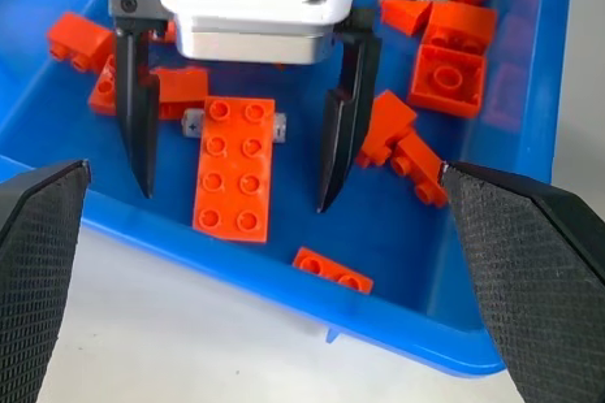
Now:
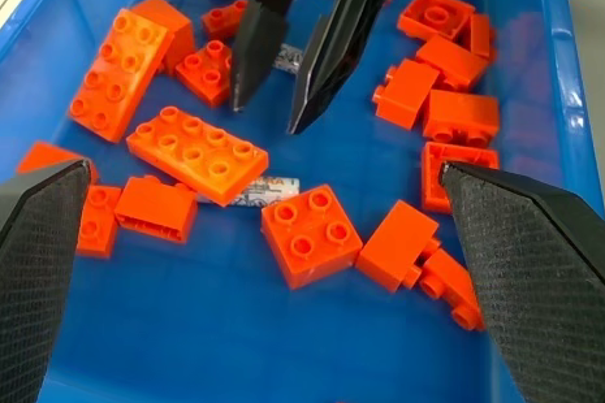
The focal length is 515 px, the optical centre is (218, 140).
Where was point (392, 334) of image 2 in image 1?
[359, 202]
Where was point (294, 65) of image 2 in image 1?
out of view
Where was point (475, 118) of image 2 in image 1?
[472, 28]
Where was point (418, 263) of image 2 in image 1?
[391, 144]
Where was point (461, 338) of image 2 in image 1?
[418, 209]
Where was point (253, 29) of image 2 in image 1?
out of view
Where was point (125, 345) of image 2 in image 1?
[127, 186]
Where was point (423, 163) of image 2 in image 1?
[415, 64]
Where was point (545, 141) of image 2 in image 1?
[524, 41]
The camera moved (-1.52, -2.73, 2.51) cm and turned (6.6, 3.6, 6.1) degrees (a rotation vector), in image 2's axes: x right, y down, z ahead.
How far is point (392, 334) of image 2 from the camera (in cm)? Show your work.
Same point in image 1: (359, 202)
Lens distortion: small
Without the rotation = (359, 202) rotated by (-6.6, -3.6, -6.1) degrees = (336, 248)
Shift in y = 248 - 334 = -86 px
Pixels from centre = 248 - 140 = 108 px
Depth = (focal length · move down - pixels from centre · move ahead) / shift = (515 · (-2.73) - 108 · 2.51) / (-86) = (-1405.95 - 271.08) / (-86) = -1677.03 / (-86) = 19.5 cm
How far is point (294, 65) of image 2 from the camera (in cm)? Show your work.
Same point in image 1: out of view, so can't triangulate
Depth by eye ≈ 25.7 cm
